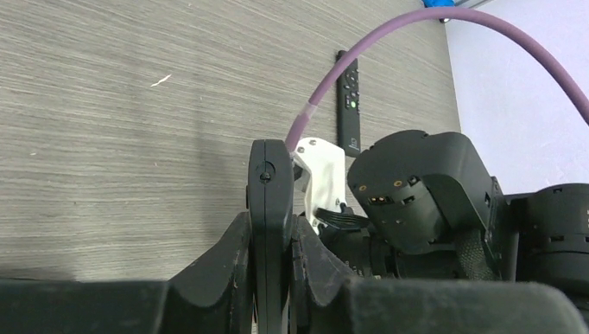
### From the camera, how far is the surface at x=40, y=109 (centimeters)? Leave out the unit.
26.8

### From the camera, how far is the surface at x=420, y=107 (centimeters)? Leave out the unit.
70.5

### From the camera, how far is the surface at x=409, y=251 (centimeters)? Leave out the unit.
22.6

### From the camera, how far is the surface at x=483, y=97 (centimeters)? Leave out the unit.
81.3

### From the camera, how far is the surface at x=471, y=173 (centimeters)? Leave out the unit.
19.9

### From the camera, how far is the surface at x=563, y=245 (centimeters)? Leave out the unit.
19.4

